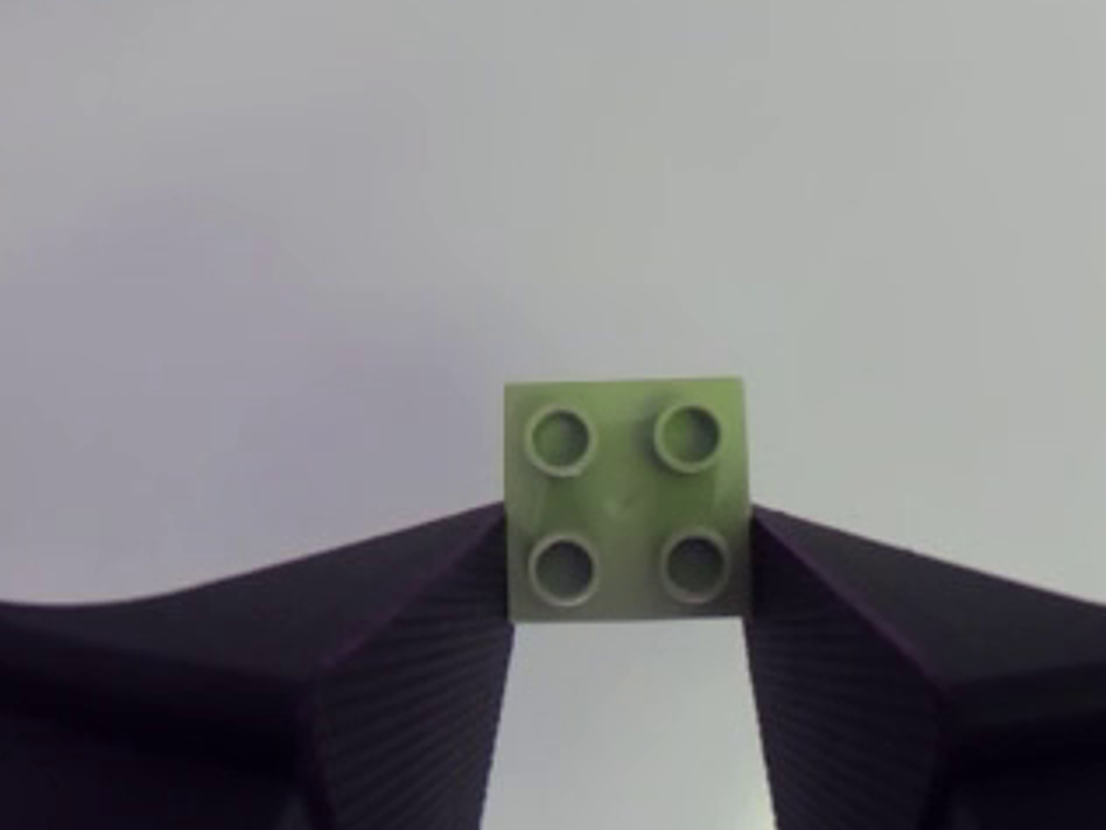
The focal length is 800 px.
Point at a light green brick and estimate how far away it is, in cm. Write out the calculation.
Location: (621, 446)
Edges: (505, 499), (747, 499)
Apparent span = 747 − 505 = 242 px
Actual span ≈ 3.1 cm
Depth = focal length × actual span ÷ apparent span = 800 × 3.1 ÷ 242 = 10.2 cm
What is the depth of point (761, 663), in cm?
9.1
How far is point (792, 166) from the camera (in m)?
0.252
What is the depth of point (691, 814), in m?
0.187
